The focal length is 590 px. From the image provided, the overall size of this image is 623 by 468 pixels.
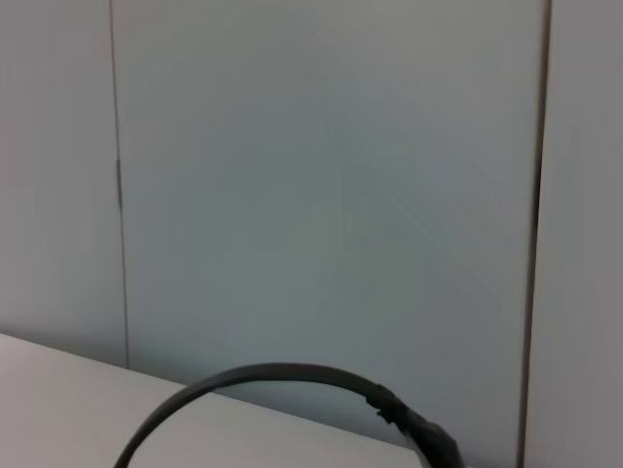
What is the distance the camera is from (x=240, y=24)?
47.9 centimetres

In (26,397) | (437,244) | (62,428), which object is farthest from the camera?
(26,397)

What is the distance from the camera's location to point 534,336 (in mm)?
387

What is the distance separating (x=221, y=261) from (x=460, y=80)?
25.8cm

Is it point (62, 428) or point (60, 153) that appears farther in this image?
point (60, 153)

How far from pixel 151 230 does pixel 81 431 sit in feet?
0.626

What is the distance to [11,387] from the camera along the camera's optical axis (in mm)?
536

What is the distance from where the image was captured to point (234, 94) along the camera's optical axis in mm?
494

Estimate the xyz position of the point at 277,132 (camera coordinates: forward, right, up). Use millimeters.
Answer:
(475, -27, 80)

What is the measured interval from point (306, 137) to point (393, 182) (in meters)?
0.081

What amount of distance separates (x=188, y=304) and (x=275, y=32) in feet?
0.840

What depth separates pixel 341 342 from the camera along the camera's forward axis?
1.542 ft

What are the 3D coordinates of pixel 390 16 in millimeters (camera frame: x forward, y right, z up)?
(409, 54, 148)

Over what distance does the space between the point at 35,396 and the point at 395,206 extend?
0.348 metres

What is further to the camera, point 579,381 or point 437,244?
point 437,244

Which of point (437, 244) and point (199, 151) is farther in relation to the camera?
point (199, 151)

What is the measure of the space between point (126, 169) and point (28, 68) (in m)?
0.157

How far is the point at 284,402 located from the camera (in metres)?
0.511

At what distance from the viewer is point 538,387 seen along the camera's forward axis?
391 millimetres

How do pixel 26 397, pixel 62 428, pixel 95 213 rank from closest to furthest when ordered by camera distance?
pixel 62 428
pixel 26 397
pixel 95 213

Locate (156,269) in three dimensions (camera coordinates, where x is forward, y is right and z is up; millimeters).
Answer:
(572, -148, -33)

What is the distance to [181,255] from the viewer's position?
553 mm

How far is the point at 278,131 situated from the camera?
47.4cm
